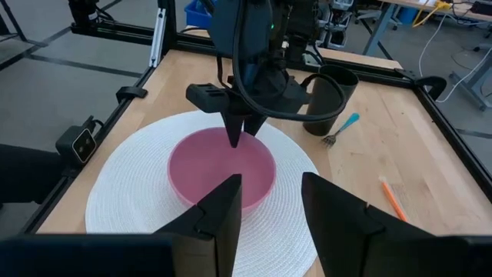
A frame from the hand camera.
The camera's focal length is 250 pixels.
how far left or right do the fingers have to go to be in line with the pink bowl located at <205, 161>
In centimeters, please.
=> Looks like 7.5 cm left.
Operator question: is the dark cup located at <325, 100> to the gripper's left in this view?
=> nope
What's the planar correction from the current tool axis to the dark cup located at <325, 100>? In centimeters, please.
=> The alignment correction needed for the dark cup located at <325, 100> in the gripper's frame is 13.5 cm right and 3.8 cm down.
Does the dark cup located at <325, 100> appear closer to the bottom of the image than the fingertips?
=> Nope.
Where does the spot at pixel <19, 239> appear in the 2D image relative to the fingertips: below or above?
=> In the 2D image, the spot at pixel <19, 239> is below the fingertips.
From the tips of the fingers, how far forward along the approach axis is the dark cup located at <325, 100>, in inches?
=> 14.1 in in the pointing direction.
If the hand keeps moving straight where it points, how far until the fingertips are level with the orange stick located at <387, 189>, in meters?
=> About 0.285 m.
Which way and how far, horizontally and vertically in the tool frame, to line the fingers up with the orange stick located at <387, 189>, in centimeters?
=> The gripper should go 24.0 cm right and 18.3 cm down.
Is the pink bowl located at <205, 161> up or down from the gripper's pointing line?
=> In the gripper's own frame, pointing straight at the pink bowl located at <205, 161> requires the gripper to move down.
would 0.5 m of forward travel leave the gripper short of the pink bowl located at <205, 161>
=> nope
